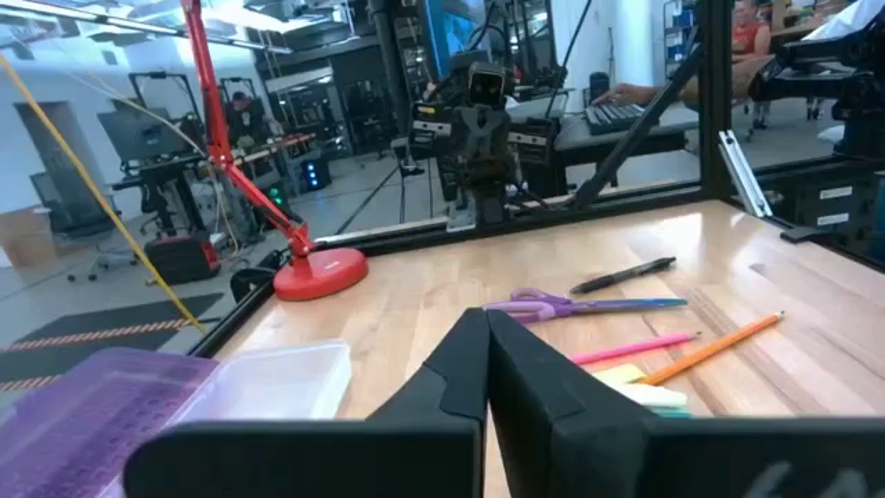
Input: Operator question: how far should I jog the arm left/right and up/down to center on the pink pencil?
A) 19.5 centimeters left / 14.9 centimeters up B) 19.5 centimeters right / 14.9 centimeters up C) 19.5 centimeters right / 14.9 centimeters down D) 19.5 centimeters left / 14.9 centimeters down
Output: C
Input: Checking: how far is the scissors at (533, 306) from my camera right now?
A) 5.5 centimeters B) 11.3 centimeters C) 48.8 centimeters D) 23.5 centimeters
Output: C
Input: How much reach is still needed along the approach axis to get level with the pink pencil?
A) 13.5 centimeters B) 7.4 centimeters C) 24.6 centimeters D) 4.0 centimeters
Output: C
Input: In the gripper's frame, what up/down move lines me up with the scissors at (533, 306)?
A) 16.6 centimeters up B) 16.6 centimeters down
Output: B
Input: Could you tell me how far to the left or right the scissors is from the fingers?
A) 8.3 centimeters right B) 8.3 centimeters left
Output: A
